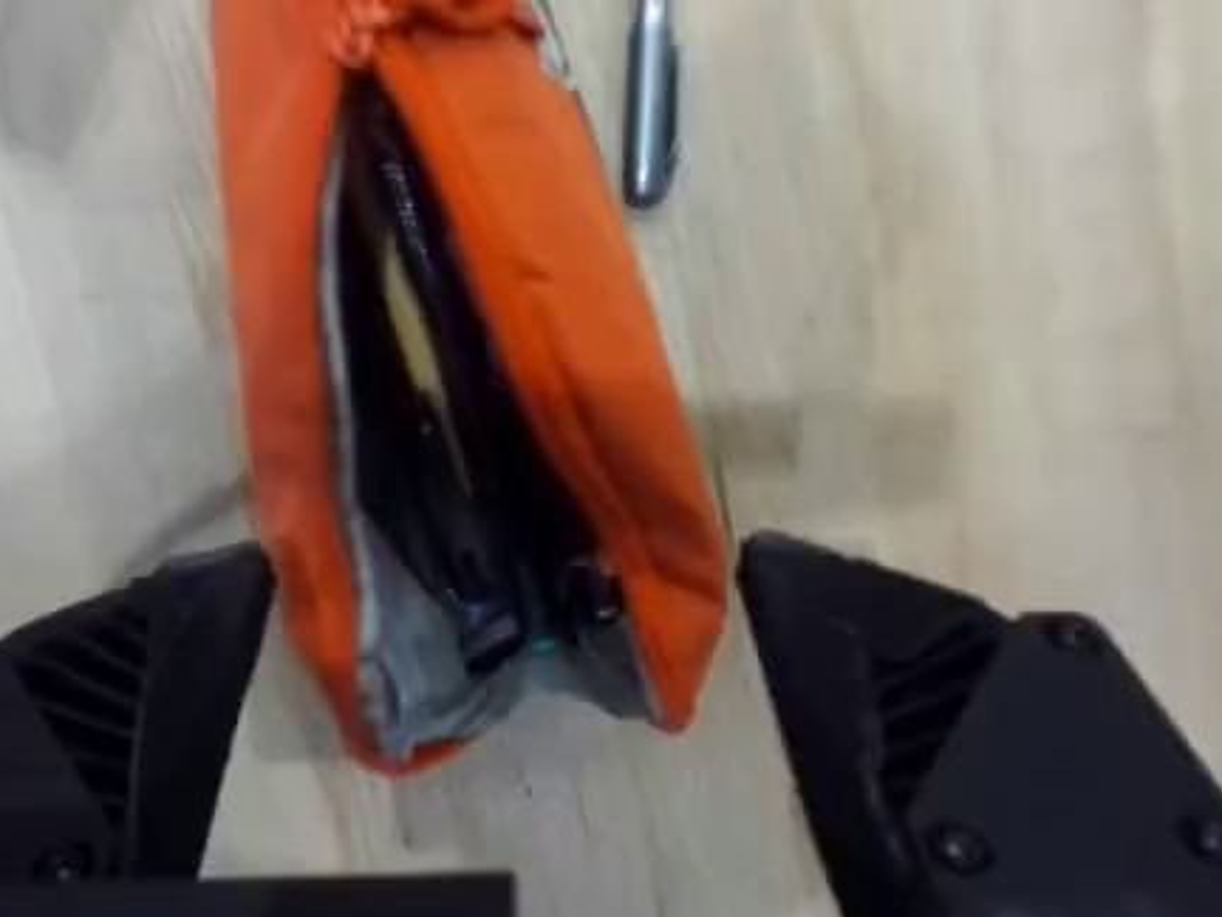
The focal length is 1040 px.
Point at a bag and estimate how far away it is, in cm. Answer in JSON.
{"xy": [490, 525], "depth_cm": 26.6}
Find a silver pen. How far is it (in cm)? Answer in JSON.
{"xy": [652, 72], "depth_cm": 27.6}
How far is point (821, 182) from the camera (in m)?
0.289
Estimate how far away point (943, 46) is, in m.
0.284
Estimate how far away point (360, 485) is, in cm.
22.6
